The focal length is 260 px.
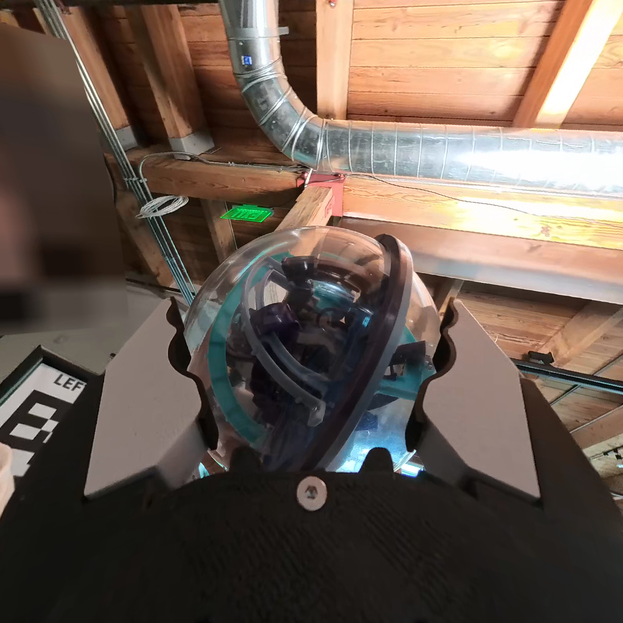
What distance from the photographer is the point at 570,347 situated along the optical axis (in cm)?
254.3

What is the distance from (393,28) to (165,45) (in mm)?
1522

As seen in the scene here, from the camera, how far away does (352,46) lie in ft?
5.64

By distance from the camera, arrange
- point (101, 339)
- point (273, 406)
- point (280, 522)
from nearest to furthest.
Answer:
1. point (280, 522)
2. point (273, 406)
3. point (101, 339)

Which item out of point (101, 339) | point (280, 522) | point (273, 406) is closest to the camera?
point (280, 522)

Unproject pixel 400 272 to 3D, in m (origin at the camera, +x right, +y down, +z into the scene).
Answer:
(0.039, -0.017, 0.116)

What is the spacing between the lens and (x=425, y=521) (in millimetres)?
46

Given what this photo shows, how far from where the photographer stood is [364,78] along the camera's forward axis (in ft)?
5.93

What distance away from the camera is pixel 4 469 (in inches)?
11.20

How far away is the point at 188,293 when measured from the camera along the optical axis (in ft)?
10.56

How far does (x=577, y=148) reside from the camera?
117.8 centimetres

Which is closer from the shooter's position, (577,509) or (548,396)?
(577,509)

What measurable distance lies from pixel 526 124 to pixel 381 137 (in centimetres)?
93.4

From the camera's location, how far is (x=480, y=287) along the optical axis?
2649 mm

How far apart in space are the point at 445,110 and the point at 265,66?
4.193ft

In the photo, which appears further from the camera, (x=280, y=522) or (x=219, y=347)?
(x=219, y=347)

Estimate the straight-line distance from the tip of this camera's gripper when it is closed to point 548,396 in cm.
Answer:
465.1

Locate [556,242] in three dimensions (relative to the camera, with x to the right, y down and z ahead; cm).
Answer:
(155.4, -43.9, 165.6)

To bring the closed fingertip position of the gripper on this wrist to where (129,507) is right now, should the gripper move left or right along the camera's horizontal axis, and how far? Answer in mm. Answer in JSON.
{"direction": "left", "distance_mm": 35}

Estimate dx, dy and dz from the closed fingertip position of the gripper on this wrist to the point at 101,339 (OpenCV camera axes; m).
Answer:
(-2.621, 0.361, 3.113)

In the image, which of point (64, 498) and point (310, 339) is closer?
point (64, 498)

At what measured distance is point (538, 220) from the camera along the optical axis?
1607 mm

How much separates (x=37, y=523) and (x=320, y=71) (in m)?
2.10

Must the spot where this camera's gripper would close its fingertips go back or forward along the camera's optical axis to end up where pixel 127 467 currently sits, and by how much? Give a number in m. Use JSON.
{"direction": "back", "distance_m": 0.096}

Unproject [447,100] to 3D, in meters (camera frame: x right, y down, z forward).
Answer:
(0.919, -1.429, 1.770)

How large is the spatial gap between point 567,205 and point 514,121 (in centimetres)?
67.1

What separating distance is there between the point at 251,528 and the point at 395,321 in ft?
0.26
